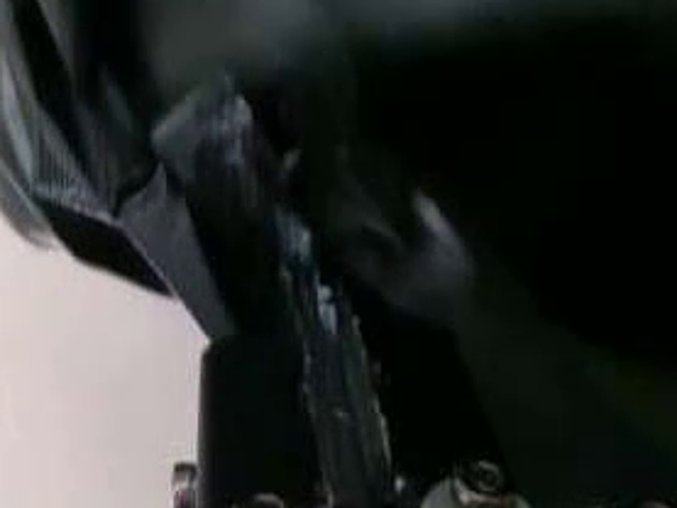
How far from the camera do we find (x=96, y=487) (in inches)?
16.33

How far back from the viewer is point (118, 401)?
38.3 cm

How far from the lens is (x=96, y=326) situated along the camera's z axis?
36.2 centimetres

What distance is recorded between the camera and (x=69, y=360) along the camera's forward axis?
0.375m

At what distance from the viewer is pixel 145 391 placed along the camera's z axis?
1.236 ft

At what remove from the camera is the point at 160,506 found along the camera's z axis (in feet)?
1.357
